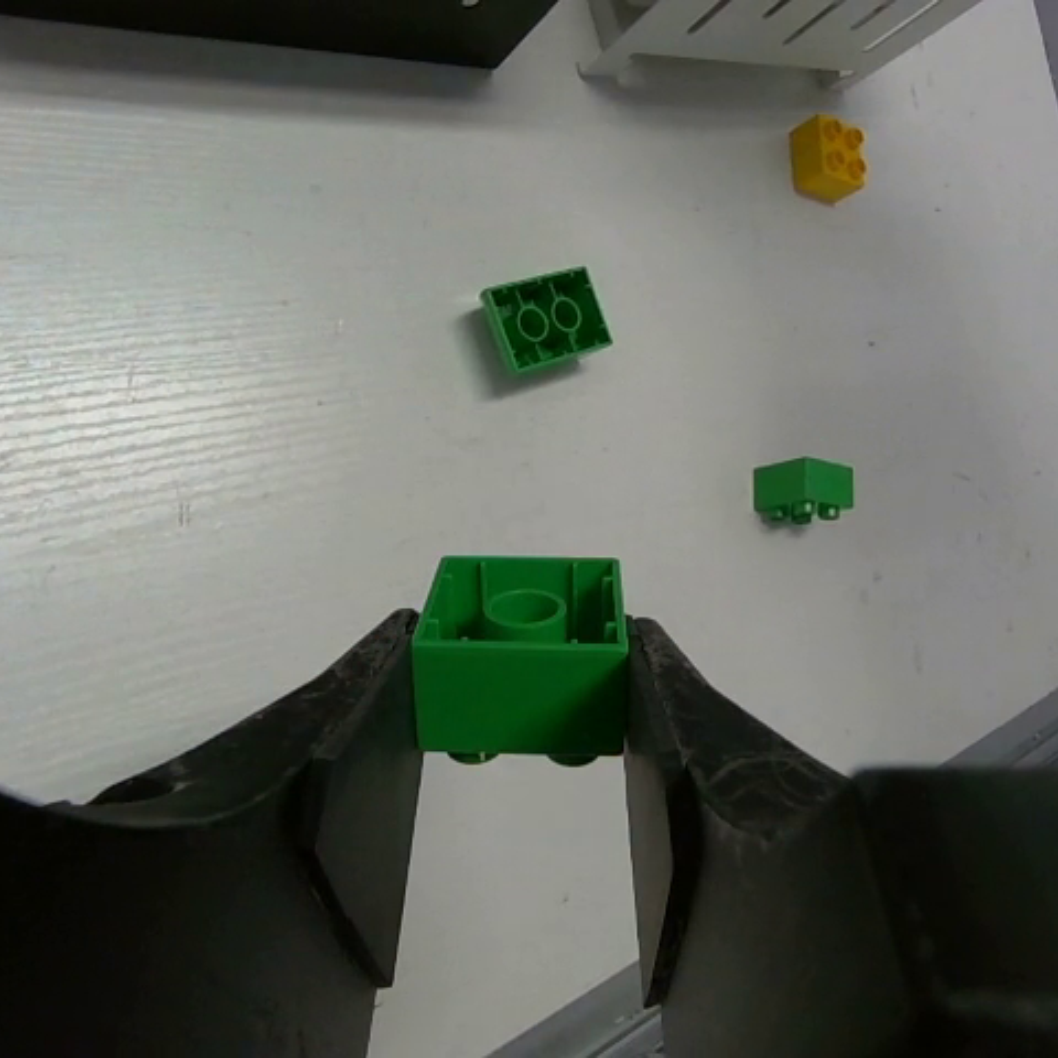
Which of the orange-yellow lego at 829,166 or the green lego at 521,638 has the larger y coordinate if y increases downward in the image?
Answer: the green lego
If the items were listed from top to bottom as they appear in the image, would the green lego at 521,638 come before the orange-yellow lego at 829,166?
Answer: no
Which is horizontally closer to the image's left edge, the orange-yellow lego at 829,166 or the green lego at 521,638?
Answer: the green lego
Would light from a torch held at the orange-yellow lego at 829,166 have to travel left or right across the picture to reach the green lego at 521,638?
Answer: left
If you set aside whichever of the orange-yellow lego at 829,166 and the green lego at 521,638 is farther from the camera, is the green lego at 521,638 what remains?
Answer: yes
